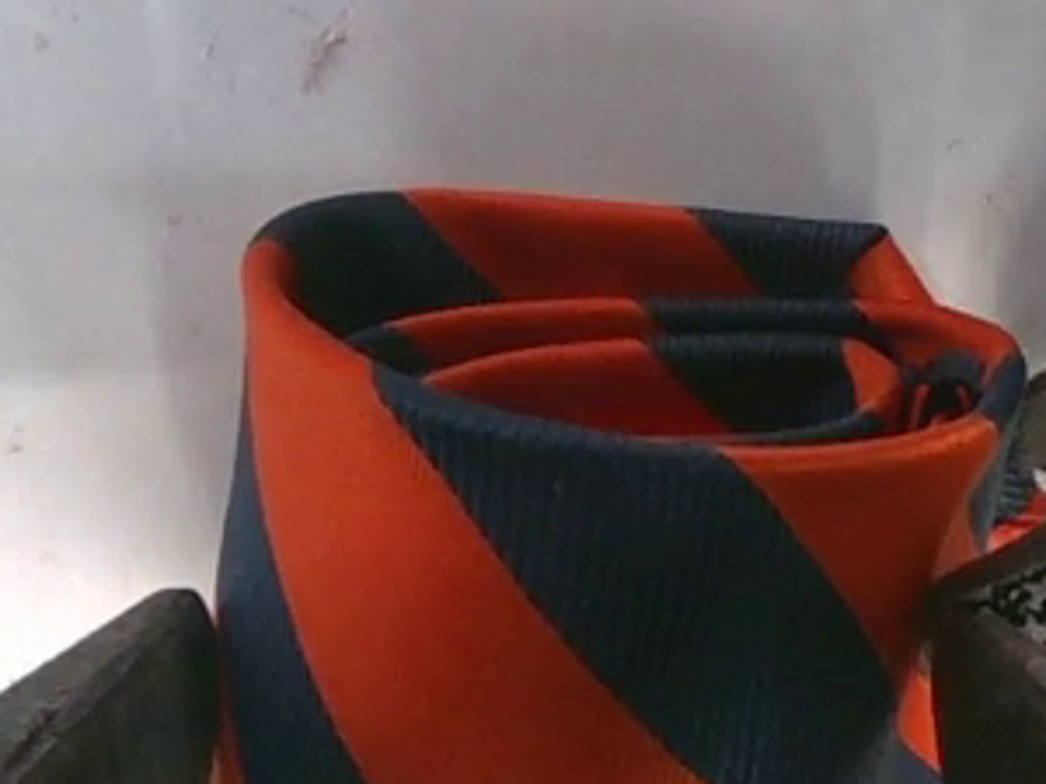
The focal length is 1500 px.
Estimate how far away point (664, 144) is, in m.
0.179
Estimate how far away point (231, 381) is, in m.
0.181
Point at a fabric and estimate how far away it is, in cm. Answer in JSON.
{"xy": [629, 468], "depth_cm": 11.9}
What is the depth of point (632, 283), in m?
0.175
